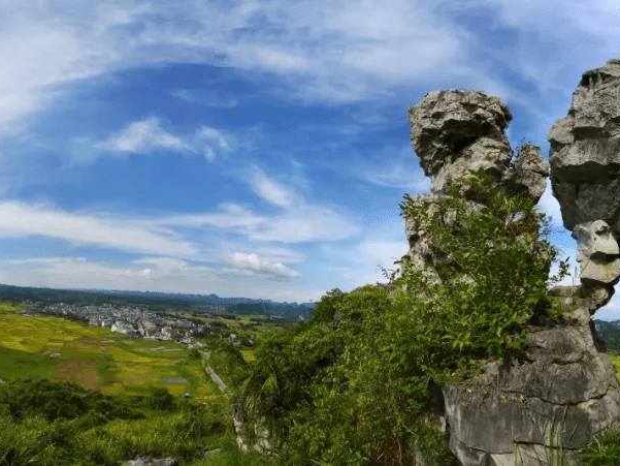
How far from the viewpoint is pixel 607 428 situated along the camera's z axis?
361 inches

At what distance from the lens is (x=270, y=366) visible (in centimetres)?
1693

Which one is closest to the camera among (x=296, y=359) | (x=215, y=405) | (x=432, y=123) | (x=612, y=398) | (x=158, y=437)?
(x=612, y=398)

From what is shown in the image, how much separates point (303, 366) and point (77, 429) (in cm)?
2808

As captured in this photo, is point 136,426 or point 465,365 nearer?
point 465,365

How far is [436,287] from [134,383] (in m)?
78.8

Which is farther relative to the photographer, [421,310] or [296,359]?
[296,359]

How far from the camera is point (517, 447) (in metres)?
9.92

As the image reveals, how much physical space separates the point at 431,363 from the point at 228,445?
19.1 m

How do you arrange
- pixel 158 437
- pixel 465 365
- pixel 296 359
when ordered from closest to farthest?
1. pixel 465 365
2. pixel 296 359
3. pixel 158 437

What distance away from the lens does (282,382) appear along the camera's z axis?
16898 mm

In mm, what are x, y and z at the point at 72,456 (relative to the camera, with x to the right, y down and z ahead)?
(-10884, 10580, 25593)

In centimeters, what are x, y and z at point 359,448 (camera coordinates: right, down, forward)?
(131, 544, 1216)

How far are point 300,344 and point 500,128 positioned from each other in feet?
39.5

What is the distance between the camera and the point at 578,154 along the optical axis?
16610 mm

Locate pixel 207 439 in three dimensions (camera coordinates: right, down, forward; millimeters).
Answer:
(-7225, 15394, 38194)

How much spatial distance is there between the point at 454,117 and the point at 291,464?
14080 millimetres

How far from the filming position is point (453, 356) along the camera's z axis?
11794 millimetres

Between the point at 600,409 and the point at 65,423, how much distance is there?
30.3m

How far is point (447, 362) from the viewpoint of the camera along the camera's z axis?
11.8 meters

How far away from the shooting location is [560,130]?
679 inches

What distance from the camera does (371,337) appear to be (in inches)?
574

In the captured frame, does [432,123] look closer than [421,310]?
No
